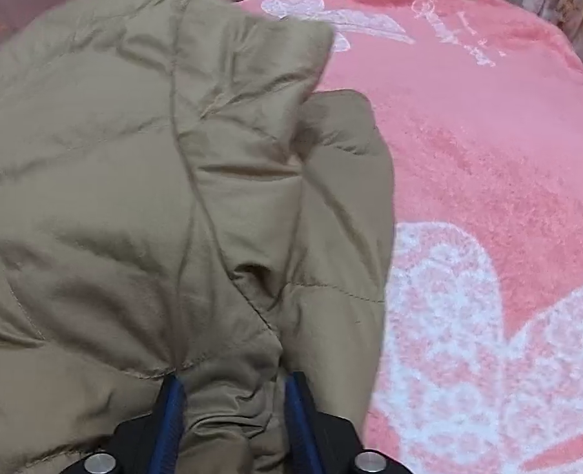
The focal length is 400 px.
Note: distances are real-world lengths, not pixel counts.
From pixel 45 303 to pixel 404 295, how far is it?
0.15 m

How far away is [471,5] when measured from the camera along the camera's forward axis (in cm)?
61.9

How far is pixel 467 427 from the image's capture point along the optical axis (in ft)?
0.45

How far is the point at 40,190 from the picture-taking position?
0.362 ft

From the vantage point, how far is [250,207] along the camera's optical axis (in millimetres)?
128

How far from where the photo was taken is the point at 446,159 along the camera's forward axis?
0.27 m

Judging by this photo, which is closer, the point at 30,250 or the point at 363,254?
the point at 30,250

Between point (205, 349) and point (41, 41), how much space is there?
7.66 inches

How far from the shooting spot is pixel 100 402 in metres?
0.09

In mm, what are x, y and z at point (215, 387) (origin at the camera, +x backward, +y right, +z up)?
(-110, -22, -44)

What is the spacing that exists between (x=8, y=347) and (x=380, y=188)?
16.6cm

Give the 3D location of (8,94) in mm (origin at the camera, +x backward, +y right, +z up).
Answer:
(-144, -127, 72)

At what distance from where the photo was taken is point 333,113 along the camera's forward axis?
21.9 centimetres

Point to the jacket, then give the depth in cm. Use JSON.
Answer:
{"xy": [76, 217], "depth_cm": 10.6}

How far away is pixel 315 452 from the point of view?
78mm

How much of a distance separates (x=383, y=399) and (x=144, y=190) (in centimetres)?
11.8

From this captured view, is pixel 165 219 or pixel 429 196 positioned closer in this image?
pixel 165 219

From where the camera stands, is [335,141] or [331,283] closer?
[331,283]

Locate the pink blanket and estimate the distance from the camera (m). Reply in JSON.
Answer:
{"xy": [523, 179], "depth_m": 0.257}
